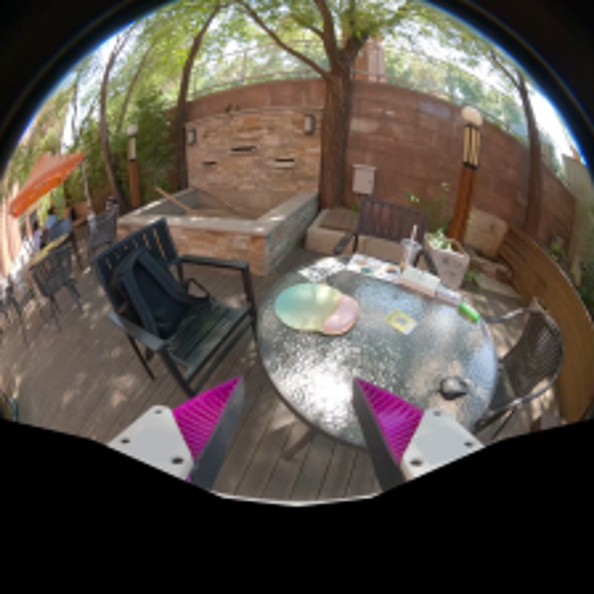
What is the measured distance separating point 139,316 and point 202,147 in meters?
3.79

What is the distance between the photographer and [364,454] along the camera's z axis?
926mm

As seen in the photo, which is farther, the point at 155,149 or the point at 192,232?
the point at 155,149

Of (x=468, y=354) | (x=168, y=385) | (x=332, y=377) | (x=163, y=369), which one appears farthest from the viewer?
(x=163, y=369)

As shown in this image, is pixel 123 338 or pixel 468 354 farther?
pixel 123 338

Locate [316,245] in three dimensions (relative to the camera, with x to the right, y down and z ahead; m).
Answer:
(0.226, -0.587, 2.629)

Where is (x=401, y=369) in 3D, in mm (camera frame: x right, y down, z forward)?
(262, 185, 520)

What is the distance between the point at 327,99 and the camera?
2.29m

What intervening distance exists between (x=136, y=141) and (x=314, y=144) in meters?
3.09

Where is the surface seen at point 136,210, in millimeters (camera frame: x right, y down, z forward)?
(-2550, -1355, 2826)

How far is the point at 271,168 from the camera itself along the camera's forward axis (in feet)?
10.69

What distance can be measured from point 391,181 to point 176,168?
3.74 m

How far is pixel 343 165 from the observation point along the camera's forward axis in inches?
121.68

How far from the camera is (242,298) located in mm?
1927

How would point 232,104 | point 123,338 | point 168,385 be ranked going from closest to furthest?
1. point 168,385
2. point 123,338
3. point 232,104

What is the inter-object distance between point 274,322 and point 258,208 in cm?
350.6

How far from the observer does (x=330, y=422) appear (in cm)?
41.3

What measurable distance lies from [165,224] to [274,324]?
34.77 inches

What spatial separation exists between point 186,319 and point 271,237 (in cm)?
124.0

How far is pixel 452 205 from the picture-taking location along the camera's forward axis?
9.417 ft

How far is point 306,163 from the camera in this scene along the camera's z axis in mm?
3073

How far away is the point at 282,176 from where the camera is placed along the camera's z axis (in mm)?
3299

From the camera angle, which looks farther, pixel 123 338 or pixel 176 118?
pixel 176 118
